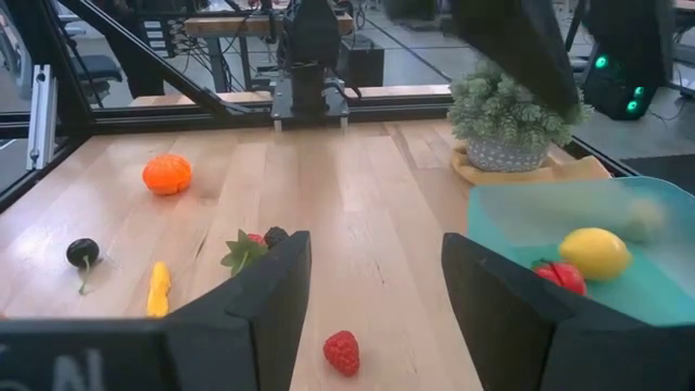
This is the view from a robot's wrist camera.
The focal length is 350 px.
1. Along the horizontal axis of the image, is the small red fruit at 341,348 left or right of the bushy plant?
left
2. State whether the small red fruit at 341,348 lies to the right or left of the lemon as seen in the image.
left
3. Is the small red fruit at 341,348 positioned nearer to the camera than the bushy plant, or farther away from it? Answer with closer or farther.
closer
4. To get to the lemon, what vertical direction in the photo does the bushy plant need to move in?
down
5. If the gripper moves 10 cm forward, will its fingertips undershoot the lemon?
yes
